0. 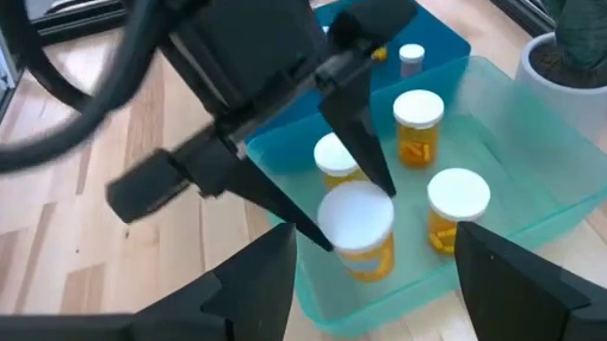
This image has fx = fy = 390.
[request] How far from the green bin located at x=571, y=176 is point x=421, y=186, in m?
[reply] 0.132
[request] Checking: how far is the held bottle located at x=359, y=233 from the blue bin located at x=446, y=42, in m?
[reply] 0.304
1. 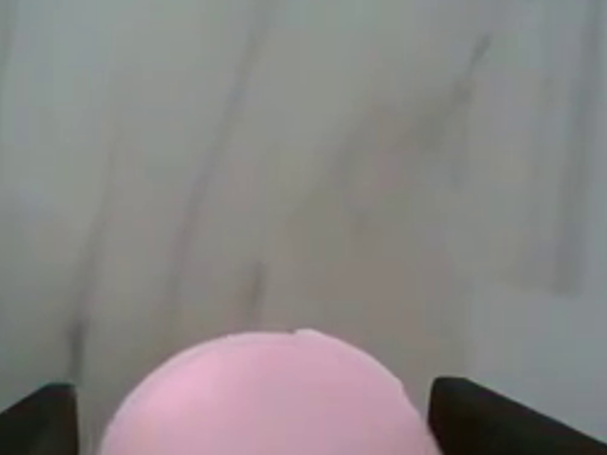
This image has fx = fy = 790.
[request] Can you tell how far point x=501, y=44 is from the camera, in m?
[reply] 0.181
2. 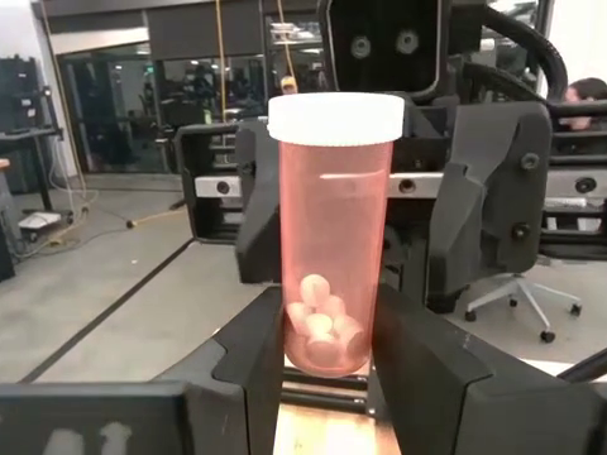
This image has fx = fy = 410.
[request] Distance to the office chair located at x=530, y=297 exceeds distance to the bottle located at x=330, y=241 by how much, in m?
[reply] 2.523
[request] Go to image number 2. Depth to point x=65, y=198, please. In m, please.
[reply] 4.873
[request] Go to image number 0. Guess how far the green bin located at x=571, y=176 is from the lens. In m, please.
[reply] 0.319
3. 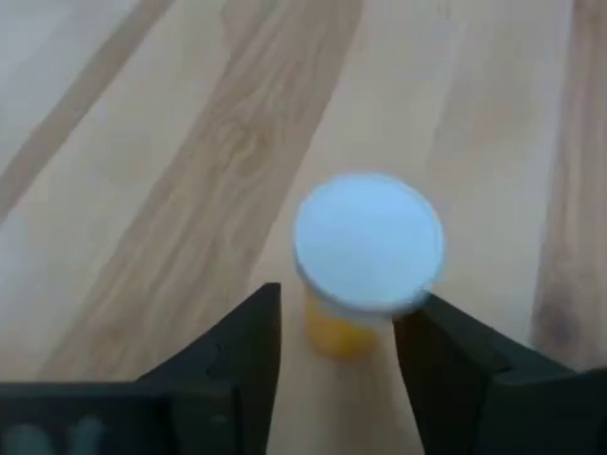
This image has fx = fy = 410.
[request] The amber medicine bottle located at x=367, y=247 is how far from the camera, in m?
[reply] 0.077
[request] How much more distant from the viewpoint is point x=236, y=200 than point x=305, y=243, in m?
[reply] 0.076
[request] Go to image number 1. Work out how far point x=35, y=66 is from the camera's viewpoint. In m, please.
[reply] 0.177
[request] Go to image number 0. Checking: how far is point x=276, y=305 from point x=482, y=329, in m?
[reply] 0.047
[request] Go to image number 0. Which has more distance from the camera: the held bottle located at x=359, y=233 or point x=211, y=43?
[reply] held bottle located at x=359, y=233
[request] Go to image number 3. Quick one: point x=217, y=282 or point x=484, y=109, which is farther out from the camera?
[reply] point x=484, y=109
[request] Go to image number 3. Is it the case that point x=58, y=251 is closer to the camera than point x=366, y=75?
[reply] yes
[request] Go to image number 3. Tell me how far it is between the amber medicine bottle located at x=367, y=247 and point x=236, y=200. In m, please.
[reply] 0.086
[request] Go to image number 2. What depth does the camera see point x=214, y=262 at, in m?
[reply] 3.404
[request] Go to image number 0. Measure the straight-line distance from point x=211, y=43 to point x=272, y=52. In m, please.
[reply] 0.022
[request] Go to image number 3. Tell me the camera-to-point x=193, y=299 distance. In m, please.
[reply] 0.134
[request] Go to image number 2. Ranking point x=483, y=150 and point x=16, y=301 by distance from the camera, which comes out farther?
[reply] point x=16, y=301
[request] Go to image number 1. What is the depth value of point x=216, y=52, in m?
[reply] 0.179
